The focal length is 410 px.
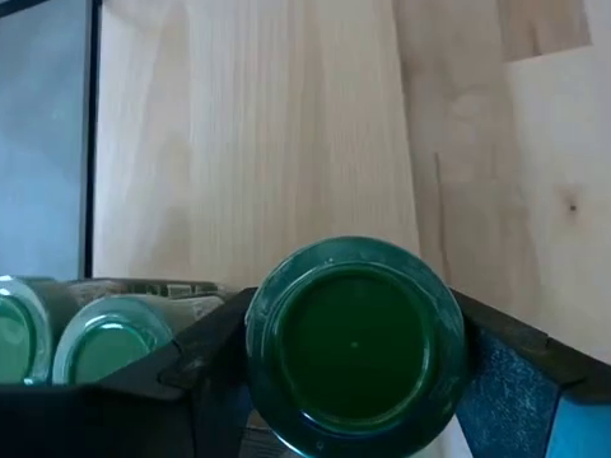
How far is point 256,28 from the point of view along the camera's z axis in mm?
245

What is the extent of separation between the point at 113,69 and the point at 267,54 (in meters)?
0.117

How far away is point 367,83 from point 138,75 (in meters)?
0.155

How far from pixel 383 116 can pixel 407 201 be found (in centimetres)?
4.6

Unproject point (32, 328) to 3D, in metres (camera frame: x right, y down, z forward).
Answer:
(-0.083, 0.030, 0.126)

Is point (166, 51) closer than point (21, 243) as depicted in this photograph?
Yes

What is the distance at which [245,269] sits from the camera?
22.4 cm

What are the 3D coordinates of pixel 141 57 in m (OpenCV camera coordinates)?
(-0.108, -0.113, 0.273)

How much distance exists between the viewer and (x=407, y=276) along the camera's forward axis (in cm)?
8.0

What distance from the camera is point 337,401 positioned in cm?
7.8

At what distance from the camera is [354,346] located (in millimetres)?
78

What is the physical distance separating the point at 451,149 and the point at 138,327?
0.197 m

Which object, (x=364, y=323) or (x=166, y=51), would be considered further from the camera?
(x=166, y=51)

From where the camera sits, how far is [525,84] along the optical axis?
0.231 metres

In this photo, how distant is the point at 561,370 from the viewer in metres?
0.060

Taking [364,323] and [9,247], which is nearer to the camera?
[364,323]

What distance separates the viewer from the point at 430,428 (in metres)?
0.077

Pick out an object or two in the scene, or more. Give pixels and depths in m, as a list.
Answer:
- green-lidded spice jar (354, 344): 0.078 m
